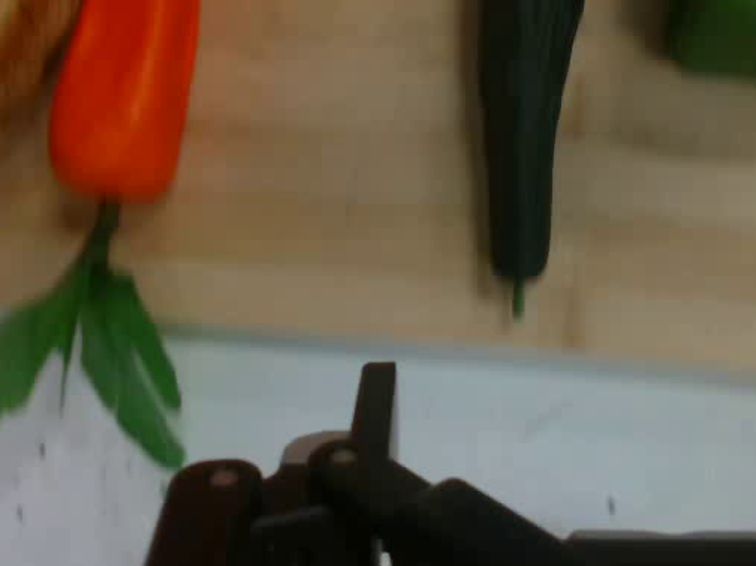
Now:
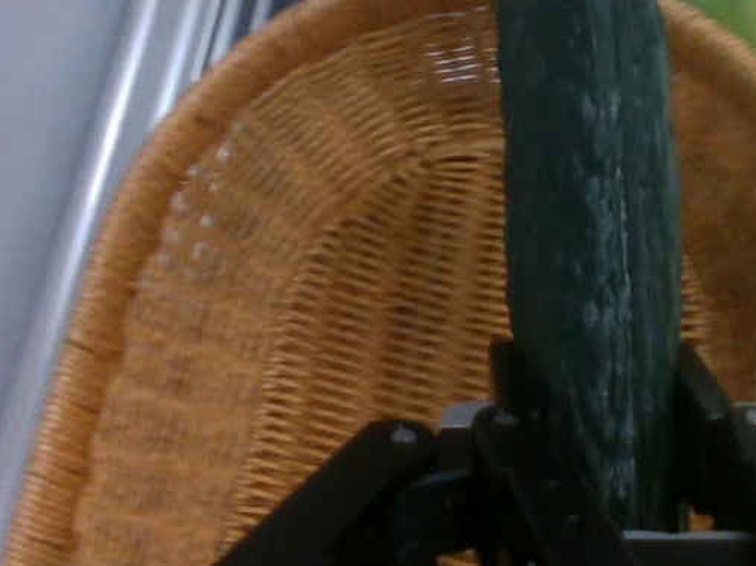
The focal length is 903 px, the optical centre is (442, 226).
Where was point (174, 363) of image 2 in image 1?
out of view
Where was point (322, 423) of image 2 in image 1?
out of view
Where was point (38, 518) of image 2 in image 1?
out of view
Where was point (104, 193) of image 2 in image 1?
out of view
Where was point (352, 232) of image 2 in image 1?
out of view
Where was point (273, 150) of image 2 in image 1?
out of view
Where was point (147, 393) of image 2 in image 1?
out of view
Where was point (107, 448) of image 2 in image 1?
out of view
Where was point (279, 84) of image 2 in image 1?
out of view
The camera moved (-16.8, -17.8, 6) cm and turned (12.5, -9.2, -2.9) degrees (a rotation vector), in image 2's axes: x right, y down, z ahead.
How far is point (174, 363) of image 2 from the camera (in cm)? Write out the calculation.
Same point in image 1: out of view, so can't triangulate
Depth ≈ 35.3 cm
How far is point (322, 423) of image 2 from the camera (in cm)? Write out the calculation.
Same point in image 1: out of view, so can't triangulate
Depth ≈ 35.9 cm
